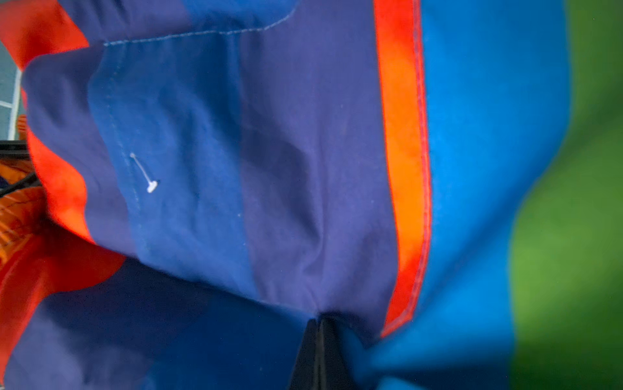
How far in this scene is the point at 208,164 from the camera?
84 millimetres

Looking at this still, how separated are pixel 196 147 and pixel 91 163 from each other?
5.2 centimetres

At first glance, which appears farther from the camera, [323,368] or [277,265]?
[277,265]

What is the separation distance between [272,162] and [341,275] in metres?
0.049

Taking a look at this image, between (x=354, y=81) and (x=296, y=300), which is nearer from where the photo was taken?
(x=354, y=81)

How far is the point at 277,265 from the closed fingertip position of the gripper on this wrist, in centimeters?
3.0

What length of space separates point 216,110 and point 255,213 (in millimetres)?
39

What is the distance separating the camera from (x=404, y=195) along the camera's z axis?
0.066 m

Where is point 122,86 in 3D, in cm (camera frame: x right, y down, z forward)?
(-7.6, -4.2, 8.5)

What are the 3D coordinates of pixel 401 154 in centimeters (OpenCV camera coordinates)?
(2.4, -1.3, 6.3)

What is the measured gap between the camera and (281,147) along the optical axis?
0.269 feet

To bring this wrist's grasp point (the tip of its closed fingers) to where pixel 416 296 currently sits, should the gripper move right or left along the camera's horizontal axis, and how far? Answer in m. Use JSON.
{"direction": "right", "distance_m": 0.036}

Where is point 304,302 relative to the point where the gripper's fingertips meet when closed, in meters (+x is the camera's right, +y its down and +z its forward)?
(-0.004, -0.009, 0.005)

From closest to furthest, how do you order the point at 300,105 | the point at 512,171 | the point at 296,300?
the point at 512,171
the point at 300,105
the point at 296,300

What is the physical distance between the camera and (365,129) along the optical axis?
67 millimetres

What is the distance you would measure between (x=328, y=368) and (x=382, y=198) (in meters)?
0.051

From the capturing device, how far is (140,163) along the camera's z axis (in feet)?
0.288

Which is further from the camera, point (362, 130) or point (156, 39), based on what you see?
point (156, 39)

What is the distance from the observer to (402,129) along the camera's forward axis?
0.061 meters

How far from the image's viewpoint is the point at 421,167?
6.1cm

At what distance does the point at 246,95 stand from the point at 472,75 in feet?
0.236

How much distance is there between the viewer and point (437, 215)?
0.064 meters

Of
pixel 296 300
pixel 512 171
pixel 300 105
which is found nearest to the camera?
pixel 512 171

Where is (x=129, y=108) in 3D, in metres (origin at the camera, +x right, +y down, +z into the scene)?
(-0.071, -0.034, 0.083)

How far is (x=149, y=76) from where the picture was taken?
3.36 inches

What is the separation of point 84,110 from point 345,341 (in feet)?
0.443
